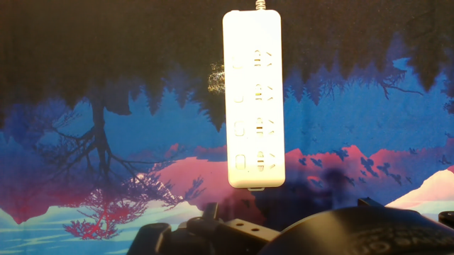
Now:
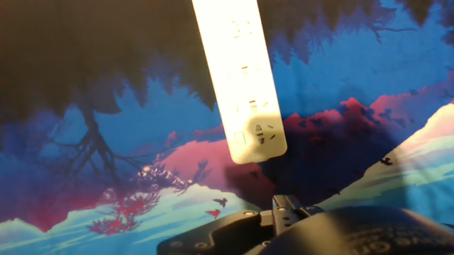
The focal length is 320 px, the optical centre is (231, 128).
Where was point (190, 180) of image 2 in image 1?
[181, 197]
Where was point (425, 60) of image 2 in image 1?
[427, 123]
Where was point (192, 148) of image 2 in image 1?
[191, 164]
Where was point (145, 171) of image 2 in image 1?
[139, 179]
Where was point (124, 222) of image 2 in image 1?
[103, 228]
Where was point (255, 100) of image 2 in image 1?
[262, 127]
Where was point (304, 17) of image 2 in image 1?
[321, 62]
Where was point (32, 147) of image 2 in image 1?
[33, 132]
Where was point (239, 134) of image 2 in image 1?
[240, 157]
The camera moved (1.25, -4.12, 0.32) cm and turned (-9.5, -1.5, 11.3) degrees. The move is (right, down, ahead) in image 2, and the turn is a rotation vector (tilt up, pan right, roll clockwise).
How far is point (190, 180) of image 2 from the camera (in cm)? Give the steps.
Same point in image 1: (181, 197)
Lens distortion: small
With the camera's turn undone = (181, 197) rotated by (9.5, 1.5, -11.3) degrees = (200, 150)
Disparity in y = 150 - 180 = -30 px
Pixels from centre = 150 - 128 = 22 px
Depth = (focal length × move down - pixels from centre × move ahead) / disparity = (320 × (-4.12) - 22 × 0.32) / (-30) = (-1318.4 - 7.04) / (-30) = -1325.44 / (-30) = 44.2 cm
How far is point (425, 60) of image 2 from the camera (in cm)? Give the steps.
Same point in image 1: (427, 123)
Lens distortion: small
With the camera's turn undone = (427, 123) rotated by (9.5, 1.5, -11.3) degrees = (434, 28)
Disparity in y = 28 - 60 = -32 px
Pixels from centre = 28 - 128 = -100 px
Depth = (focal length × move down - pixels from centre × move ahead) / disparity = (320 × (-4.12) - (-100) × 0.32) / (-32) = (-1318.4 - (-32)) / (-32) = -1286.4 / (-32) = 40.2 cm
